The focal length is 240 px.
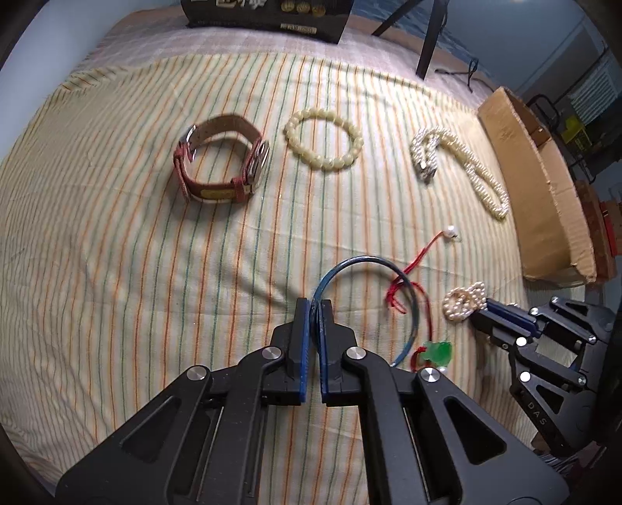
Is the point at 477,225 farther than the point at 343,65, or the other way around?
the point at 343,65

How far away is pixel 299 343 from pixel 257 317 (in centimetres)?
4.4

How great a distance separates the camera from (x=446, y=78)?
0.916 ft

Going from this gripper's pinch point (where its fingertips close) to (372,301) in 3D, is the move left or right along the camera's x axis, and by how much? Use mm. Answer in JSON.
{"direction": "right", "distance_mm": 36}

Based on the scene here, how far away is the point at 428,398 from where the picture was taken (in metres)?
0.053

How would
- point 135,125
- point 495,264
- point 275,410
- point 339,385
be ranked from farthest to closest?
point 495,264 > point 135,125 > point 275,410 > point 339,385

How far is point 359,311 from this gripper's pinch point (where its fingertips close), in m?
0.029

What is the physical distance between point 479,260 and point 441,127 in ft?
0.483

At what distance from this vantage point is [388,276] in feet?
0.469

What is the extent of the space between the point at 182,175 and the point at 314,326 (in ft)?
0.349

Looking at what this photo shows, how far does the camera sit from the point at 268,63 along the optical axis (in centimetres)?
18.5

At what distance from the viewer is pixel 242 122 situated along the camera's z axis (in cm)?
13.5

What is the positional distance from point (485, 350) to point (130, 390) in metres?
0.252

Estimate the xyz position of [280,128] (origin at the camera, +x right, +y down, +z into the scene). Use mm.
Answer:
(-22, -86, 161)

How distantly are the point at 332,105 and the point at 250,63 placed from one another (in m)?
0.098

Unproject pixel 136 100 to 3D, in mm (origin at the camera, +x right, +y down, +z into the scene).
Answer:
(-157, -130, 142)

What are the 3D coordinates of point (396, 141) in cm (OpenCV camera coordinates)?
(7.2, -8.9, 18.2)

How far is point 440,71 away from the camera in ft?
0.931

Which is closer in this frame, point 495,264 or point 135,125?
point 135,125

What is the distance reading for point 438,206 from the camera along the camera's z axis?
17.0cm

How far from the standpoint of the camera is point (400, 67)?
246 mm

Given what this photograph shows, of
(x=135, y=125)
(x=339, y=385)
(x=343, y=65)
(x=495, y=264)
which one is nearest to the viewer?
(x=339, y=385)

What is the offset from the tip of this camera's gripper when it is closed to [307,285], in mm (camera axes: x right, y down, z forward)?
(-2, -12, 1)

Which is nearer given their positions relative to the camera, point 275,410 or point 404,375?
point 404,375

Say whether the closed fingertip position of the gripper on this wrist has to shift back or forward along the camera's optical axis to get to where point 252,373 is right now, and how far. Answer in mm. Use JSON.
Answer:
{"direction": "back", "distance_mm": 63}

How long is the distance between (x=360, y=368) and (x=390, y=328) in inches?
2.77

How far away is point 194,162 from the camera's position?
0.454ft
